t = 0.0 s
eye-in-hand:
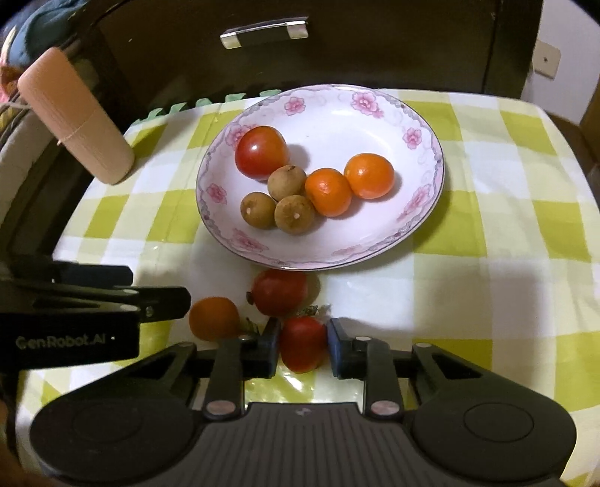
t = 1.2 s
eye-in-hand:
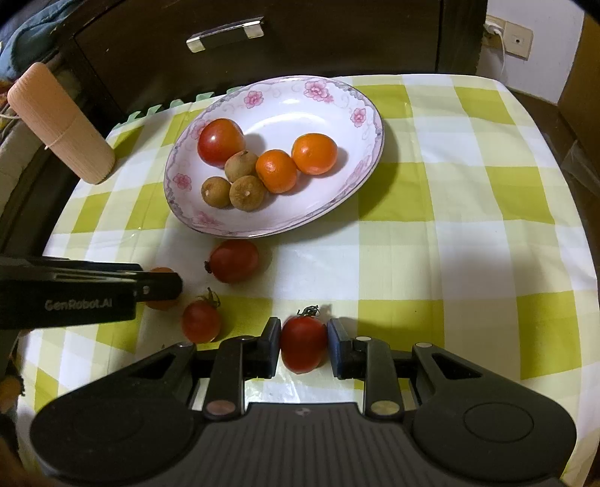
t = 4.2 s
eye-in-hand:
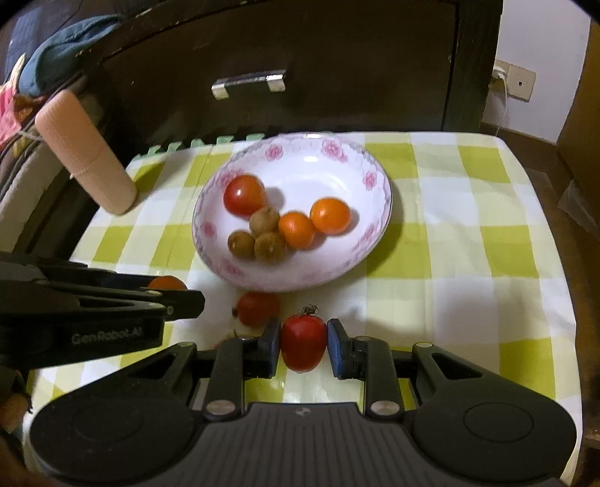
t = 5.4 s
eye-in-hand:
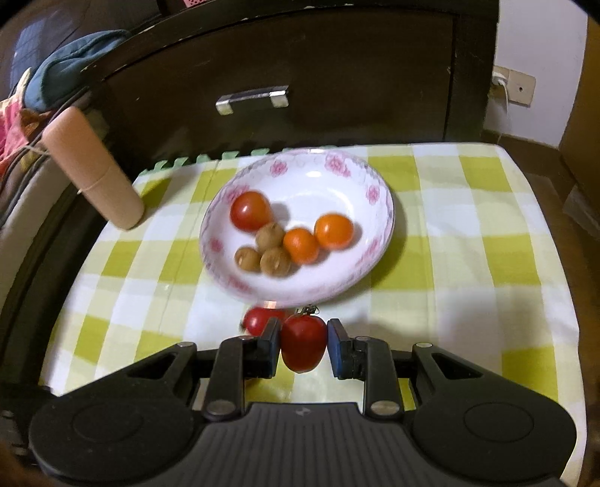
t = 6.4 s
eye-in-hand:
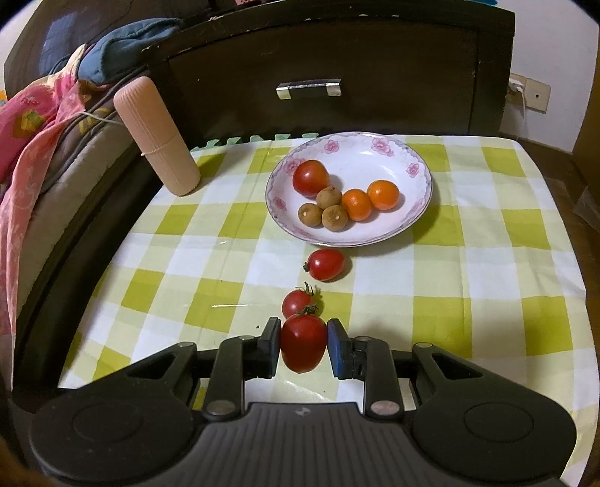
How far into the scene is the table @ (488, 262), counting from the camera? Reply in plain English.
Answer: The table @ (488, 262) appears at a camera distance of 231 mm.
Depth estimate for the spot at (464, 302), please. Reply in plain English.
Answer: The z-distance from the camera to the spot at (464, 302) is 220 mm.
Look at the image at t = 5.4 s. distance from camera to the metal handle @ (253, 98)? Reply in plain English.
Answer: The estimated depth of the metal handle @ (253, 98) from the camera is 277 mm.
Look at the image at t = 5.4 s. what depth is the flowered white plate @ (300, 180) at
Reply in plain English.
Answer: The flowered white plate @ (300, 180) lies at roughly 298 mm from the camera.
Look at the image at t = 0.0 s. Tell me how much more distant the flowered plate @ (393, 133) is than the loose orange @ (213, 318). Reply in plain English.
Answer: Compared with the loose orange @ (213, 318), the flowered plate @ (393, 133) is farther from the lens by 43 mm.
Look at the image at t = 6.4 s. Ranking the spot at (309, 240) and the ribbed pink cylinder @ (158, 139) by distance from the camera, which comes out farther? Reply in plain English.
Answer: Of the pair the spot at (309, 240) and the ribbed pink cylinder @ (158, 139), the one farther out is the ribbed pink cylinder @ (158, 139).
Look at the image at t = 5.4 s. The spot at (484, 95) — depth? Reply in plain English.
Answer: From the lens, the spot at (484, 95) is about 215 mm away.
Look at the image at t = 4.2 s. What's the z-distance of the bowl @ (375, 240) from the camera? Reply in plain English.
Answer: In camera coordinates, the bowl @ (375, 240) has a depth of 200 mm.
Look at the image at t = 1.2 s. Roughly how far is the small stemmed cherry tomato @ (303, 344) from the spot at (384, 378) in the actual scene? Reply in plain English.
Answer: The estimated distance from the spot at (384, 378) to the small stemmed cherry tomato @ (303, 344) is 64 mm.
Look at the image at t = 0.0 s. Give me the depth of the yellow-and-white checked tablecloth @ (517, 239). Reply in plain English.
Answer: The estimated depth of the yellow-and-white checked tablecloth @ (517, 239) from the camera is 160 mm.
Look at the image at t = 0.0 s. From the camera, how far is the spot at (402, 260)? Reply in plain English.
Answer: By my estimate, the spot at (402, 260) is 176 mm from the camera.
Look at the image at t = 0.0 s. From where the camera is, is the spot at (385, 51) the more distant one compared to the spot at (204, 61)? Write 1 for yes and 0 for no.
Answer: 0
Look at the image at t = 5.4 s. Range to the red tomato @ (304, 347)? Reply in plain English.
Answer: The distance between the lens and the red tomato @ (304, 347) is 130 mm.
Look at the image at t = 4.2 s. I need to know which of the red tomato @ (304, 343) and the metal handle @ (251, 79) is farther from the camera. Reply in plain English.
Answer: Between the metal handle @ (251, 79) and the red tomato @ (304, 343), the one that lies farther from the camera is the metal handle.
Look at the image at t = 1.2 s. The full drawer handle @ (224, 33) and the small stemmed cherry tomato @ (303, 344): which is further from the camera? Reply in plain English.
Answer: Between the full drawer handle @ (224, 33) and the small stemmed cherry tomato @ (303, 344), the greater distance from the camera belongs to the full drawer handle.
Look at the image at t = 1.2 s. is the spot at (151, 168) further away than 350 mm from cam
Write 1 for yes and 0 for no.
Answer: 0
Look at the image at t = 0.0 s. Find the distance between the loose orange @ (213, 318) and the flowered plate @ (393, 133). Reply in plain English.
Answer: Straight-line distance, the loose orange @ (213, 318) to the flowered plate @ (393, 133): 194 mm.
